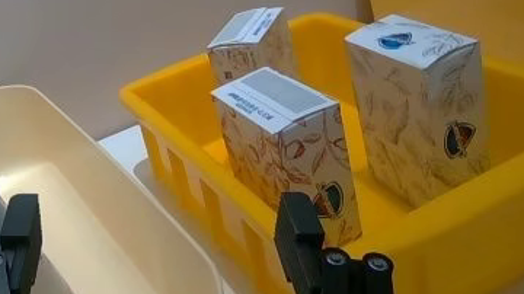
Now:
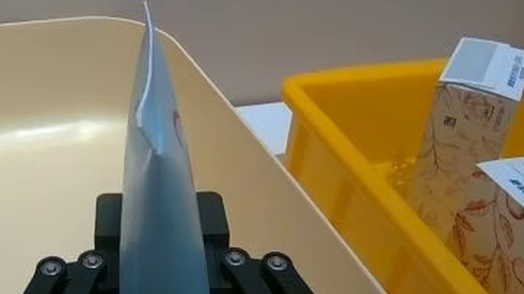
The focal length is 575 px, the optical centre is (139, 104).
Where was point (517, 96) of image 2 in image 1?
[257, 40]
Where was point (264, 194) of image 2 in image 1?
[101, 172]
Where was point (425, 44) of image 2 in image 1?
hidden
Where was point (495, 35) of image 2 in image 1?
[321, 6]
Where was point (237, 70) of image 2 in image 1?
[114, 100]
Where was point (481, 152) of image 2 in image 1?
hidden
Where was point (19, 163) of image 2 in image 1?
out of view
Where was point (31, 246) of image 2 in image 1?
out of view
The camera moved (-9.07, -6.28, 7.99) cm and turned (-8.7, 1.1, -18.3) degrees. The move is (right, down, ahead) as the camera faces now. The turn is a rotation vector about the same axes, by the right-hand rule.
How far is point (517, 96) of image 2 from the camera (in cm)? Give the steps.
Match in image 1: (257, 40)
Lens distortion: small
Without the rotation = (257, 40) rotated by (8.7, -1.1, 18.3) degrees = (277, -9)
Parallax in x = 277 - 517 = -240 px
Pixels from centre = 277 - 139 = 138 px
Depth = (focal length * move right - pixels from centre * move ahead) / parallax = (575 * (-9.07) - 138 * 7.99) / (-240) = (-5215.25 - 1102.62) / (-240) = -6317.87 / (-240) = 26.3 cm
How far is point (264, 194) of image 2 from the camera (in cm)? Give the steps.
Match in image 1: (101, 172)
Lens distortion: small
Without the rotation = (101, 172) rotated by (8.7, -1.1, 18.3) degrees = (85, 69)
Parallax in x = 85 - 264 = -179 px
Pixels from centre = 85 - 139 = -54 px
Depth = (focal length * move right - pixels from centre * move ahead) / parallax = (575 * (-9.07) - (-54) * 7.99) / (-179) = (-5215.25 - (-431.46)) / (-179) = -4783.79 / (-179) = 26.7 cm
